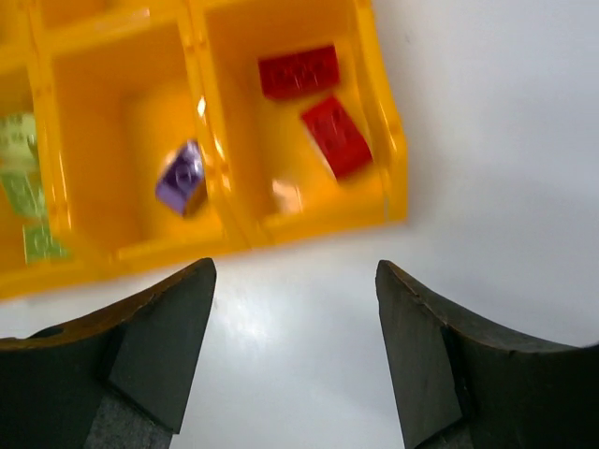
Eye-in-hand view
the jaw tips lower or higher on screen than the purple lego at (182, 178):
lower
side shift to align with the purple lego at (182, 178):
10 centimetres left
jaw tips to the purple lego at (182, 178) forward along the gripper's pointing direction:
14 centimetres
